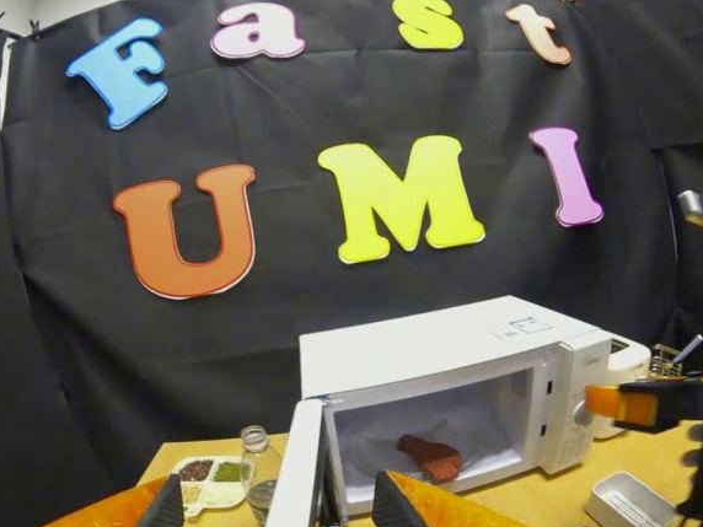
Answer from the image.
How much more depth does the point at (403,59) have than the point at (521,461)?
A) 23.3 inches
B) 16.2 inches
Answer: B) 16.2 inches
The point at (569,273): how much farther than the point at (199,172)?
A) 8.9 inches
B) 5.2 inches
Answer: B) 5.2 inches
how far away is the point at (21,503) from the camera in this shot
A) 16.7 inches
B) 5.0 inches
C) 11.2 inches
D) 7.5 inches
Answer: A) 16.7 inches
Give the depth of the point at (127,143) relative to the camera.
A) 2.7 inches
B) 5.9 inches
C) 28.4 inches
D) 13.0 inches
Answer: C) 28.4 inches
